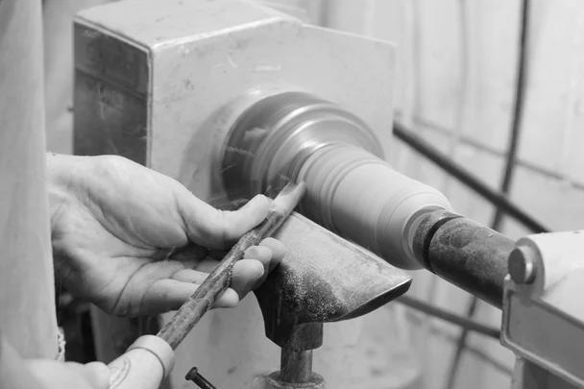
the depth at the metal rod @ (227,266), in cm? 125.7
